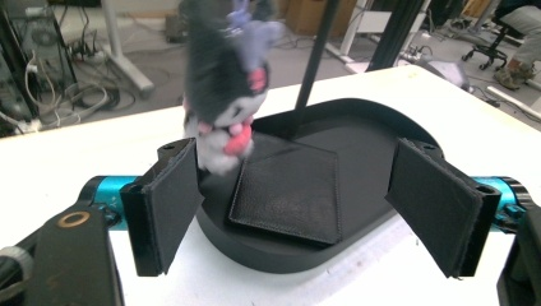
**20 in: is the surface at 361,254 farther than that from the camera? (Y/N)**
N

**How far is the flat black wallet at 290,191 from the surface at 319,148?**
2.9 in

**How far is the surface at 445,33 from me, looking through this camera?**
132.4 in

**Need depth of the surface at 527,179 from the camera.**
14.3 in

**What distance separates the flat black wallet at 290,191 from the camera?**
9.8 in

